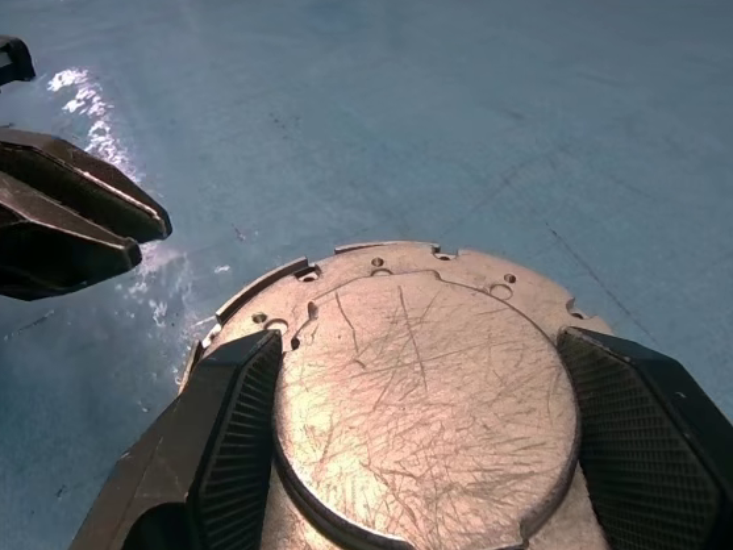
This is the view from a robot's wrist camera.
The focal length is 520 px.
Operator: How far off is the spot at pixel (213, 26) from whoever took this picture?
Robot: Approximately 15.2 inches.
Operator: What's the camera depth reading for the spot at pixel (42, 148)?
Robot: Approximately 4.4 inches.
Operator: Please estimate how far the spot at pixel (683, 491) lies from the lid at (423, 412).
Robot: Approximately 1.6 inches.
Operator: Please determine how far apart the spot at pixel (544, 392) and the spot at pixel (96, 142) are.
Robot: Approximately 10.6 inches.
Operator: Measure how much further back the spot at pixel (592, 221) is relative to the spot at pixel (169, 523).
Robot: Approximately 5.9 inches.
Operator: What distance is the lid at (423, 412) from the camera at?
Robot: Approximately 3.6 inches.
Operator: Is the spot at pixel (96, 142) more remote from the camera than the spot at pixel (544, 392)?
Robot: Yes.
